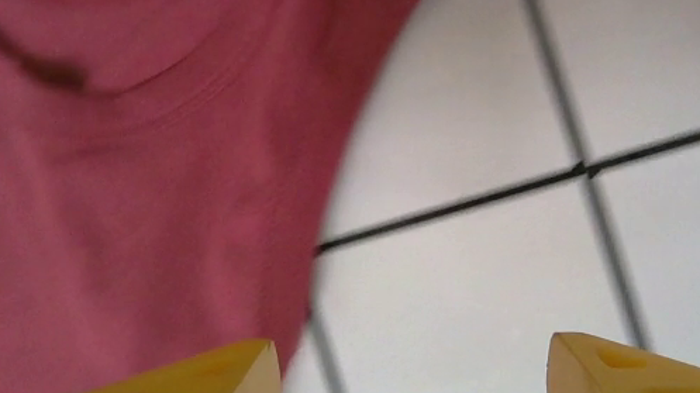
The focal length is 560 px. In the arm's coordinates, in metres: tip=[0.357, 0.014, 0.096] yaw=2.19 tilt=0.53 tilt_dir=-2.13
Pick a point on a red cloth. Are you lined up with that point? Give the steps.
Red cloth: pixel (137, 210)
Spot straight below the gripper: (467, 272)
Gap right in the image ≈ -0.121 m
Gap up in the image ≈ 0.020 m
Image right, in the arm's axes = (cos(yaw), sin(yaw)) = (cos(2.19), sin(2.19)) = (-0.580, 0.814)
Image up, in the arm's axes = (-sin(yaw), cos(yaw)) = (-0.814, -0.580)
Move = gap right * image right + gap up * image up = -0.121 * (-0.580, 0.814) + 0.020 * (-0.814, -0.580) = (0.054, -0.110) m
Target = tip + move = (0.357, 0.014) + (0.054, -0.110) = (0.411, -0.096) m
Distance to move = sqrt(0.054^2 + (-0.110)^2) = 0.123 m
Lined up (within 0.02 m)? 0.123 >= 0.02, so no
